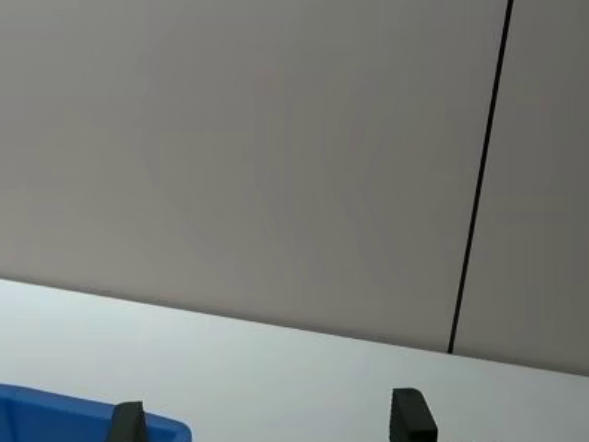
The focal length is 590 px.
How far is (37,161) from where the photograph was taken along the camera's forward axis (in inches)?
24.38

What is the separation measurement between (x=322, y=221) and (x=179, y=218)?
5.91 inches

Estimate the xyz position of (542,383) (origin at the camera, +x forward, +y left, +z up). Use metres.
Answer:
(0.529, -0.221, -0.145)

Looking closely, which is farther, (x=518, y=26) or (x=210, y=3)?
(x=210, y=3)

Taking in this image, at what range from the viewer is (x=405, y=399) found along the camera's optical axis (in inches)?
6.34

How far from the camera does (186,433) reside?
0.336 meters

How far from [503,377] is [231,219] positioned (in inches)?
11.69

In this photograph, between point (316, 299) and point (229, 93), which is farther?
point (316, 299)

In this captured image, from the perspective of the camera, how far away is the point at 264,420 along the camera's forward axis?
46.1 cm

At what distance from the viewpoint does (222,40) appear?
543mm

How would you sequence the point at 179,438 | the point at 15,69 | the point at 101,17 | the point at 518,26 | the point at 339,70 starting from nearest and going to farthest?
the point at 179,438 → the point at 518,26 → the point at 339,70 → the point at 101,17 → the point at 15,69

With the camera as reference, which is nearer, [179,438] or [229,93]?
[179,438]

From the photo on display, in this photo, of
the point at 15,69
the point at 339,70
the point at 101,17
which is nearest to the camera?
the point at 339,70

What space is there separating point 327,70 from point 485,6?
0.134 meters

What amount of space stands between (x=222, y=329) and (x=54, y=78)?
1.017 feet

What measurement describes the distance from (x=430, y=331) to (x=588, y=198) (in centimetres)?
18.3

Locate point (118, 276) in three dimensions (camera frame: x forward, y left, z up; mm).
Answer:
(645, 198, -62)

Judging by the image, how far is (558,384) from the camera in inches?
20.78

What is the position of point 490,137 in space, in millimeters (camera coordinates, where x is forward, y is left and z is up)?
(512, -164, 69)

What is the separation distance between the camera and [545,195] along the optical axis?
1.688 feet

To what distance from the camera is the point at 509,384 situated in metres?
0.525

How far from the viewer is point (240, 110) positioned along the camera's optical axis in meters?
0.558

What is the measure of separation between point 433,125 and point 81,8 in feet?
1.151
